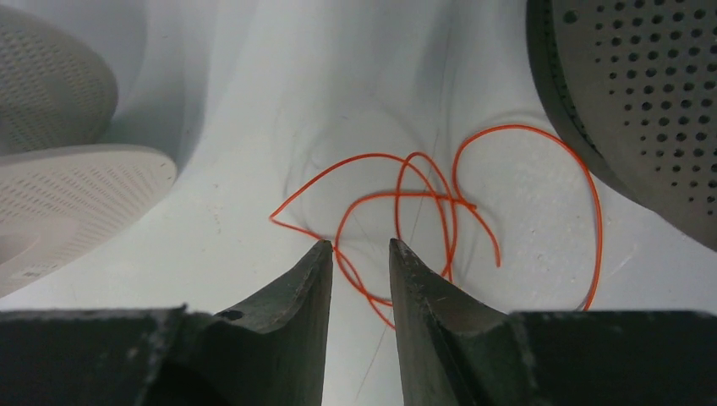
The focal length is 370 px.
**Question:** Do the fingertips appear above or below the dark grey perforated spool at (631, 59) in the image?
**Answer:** In the image, the fingertips are below the dark grey perforated spool at (631, 59).

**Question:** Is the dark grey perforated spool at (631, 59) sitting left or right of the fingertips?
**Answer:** The dark grey perforated spool at (631, 59)? right.

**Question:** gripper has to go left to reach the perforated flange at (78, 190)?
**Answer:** Yes.

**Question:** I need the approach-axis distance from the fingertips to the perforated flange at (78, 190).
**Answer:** Approximately 2.2 centimetres.

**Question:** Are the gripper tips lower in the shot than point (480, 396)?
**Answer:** No.

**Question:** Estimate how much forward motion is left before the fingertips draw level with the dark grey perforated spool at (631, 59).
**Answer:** 1.7 centimetres along the approach axis.

